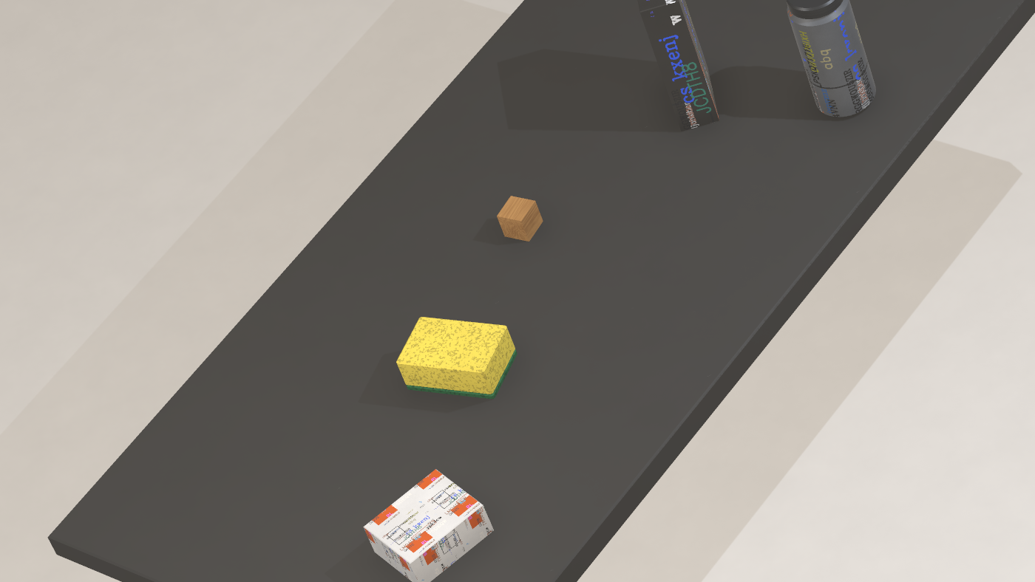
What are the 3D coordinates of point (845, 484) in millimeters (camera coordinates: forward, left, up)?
(4941, -362, -214)

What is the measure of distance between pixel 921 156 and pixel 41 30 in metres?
1.286

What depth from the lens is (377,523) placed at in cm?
417.3

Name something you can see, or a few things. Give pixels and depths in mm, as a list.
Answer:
- sponge (457,357): 4295 mm

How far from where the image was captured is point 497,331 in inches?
169.47

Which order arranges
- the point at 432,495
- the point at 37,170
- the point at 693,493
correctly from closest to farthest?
1. the point at 432,495
2. the point at 693,493
3. the point at 37,170

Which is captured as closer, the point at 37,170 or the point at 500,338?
the point at 500,338

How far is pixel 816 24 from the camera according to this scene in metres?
4.350

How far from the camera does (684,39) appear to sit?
441.1 cm

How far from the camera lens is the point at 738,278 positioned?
14.186 feet

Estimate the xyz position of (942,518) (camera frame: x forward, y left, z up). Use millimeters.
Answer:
(4867, -462, -248)

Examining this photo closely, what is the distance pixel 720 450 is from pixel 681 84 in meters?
0.699

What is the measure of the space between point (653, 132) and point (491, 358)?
13.91 inches

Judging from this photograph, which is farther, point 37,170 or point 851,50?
point 37,170

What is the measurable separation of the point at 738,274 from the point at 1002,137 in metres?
1.011

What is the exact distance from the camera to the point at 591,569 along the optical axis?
495.7 centimetres

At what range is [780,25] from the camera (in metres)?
4.565

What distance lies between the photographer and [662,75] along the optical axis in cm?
444.0
